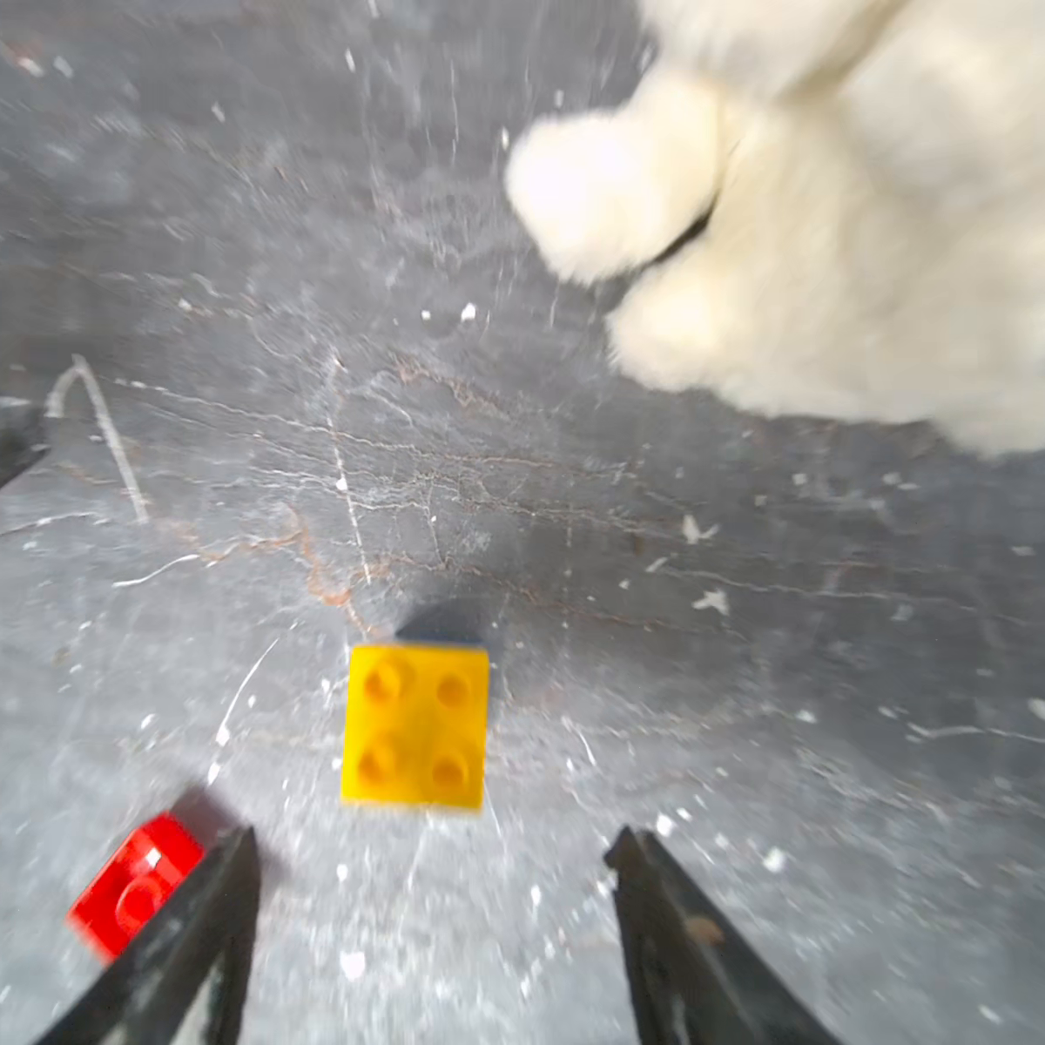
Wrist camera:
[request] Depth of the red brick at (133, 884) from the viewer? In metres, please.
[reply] I'd estimate 0.183 metres.
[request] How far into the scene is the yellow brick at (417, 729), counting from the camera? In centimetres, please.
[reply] Close to 13.1 centimetres.
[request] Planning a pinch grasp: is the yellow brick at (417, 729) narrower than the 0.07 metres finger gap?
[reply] Yes
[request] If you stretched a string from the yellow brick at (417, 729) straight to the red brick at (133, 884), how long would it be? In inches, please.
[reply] Best guess: 4.8 inches.
